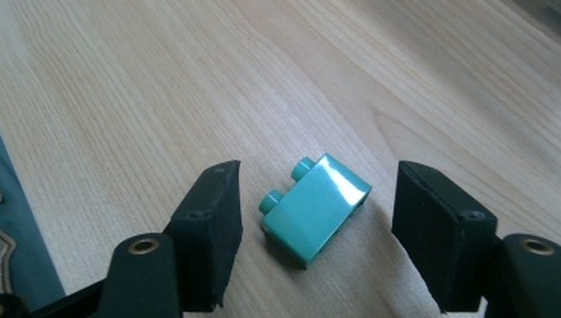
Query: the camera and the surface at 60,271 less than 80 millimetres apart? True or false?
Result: false
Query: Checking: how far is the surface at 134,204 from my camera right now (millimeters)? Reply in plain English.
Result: From the lens, the surface at 134,204 is about 122 millimetres away.
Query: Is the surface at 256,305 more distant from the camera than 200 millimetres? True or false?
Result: false
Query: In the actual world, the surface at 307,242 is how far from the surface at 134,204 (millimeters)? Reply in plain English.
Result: A string stretched from the surface at 307,242 to the surface at 134,204 would measure 66 millimetres.
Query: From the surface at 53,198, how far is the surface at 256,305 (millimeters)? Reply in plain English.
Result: The distance of the surface at 53,198 from the surface at 256,305 is about 85 millimetres.
